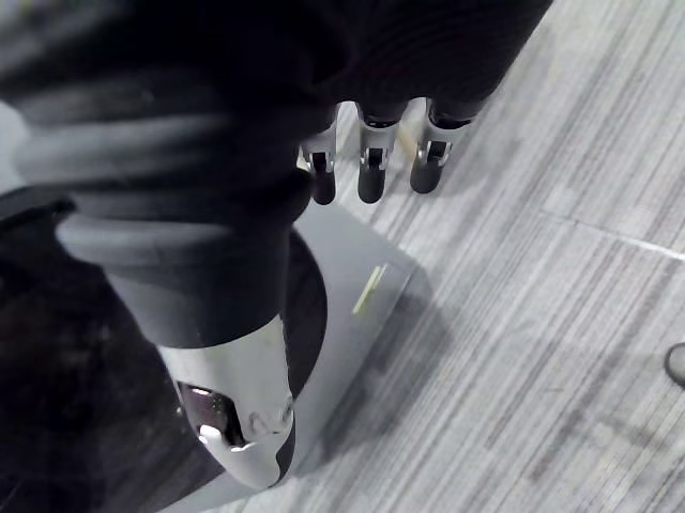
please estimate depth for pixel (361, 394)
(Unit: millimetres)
663 mm
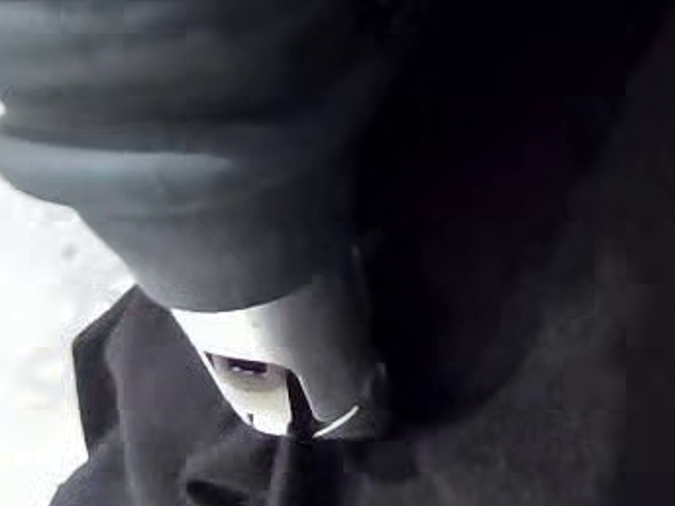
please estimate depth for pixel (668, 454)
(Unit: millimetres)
61 mm
